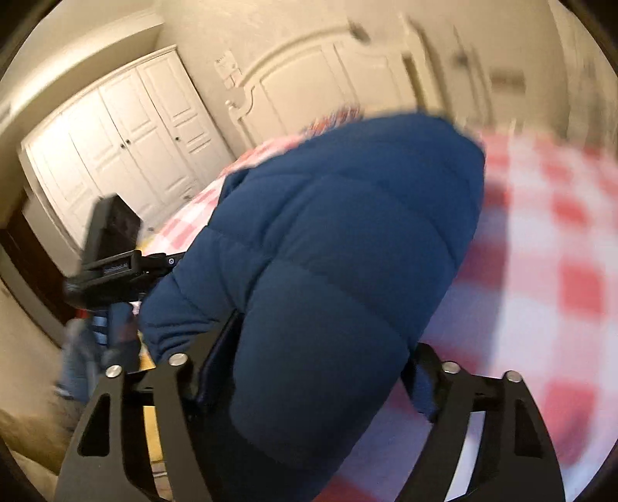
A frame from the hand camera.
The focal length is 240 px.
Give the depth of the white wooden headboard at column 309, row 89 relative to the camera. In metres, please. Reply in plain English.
That's 1.18 meters.
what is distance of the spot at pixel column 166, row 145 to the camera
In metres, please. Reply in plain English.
Estimated at 1.73 meters.
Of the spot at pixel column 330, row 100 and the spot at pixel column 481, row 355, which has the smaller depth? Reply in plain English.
The spot at pixel column 481, row 355 is closer to the camera.
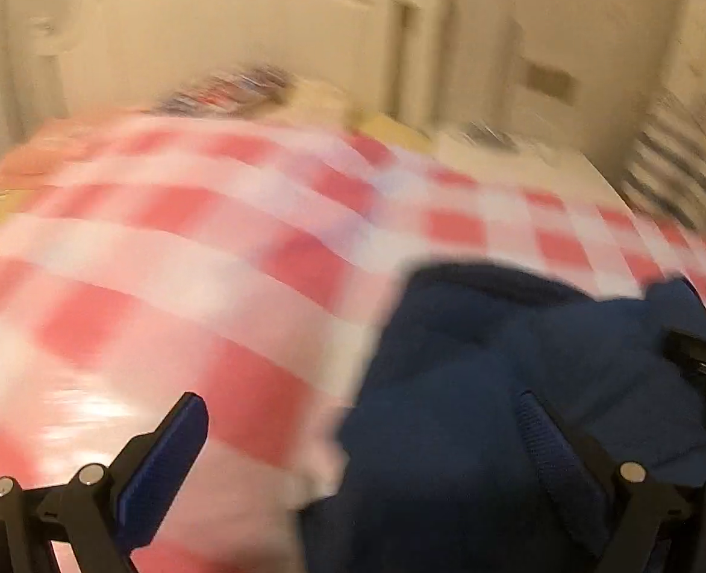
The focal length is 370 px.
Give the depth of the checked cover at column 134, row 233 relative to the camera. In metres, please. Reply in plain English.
That's 0.23 meters.
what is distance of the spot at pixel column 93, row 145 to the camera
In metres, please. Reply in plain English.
Estimated at 0.36 meters.
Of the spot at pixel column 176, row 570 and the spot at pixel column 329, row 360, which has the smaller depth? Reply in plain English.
The spot at pixel column 176, row 570 is closer to the camera.
